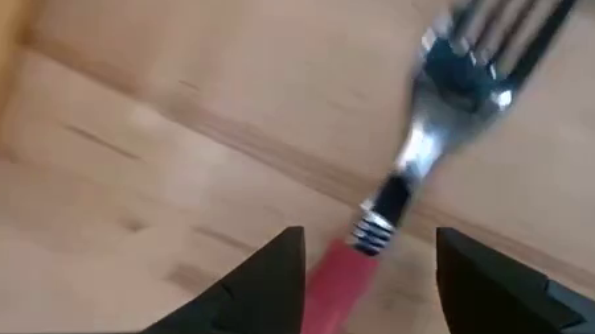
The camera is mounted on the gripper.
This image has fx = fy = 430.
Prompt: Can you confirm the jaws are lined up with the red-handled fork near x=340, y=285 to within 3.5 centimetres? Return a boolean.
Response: true

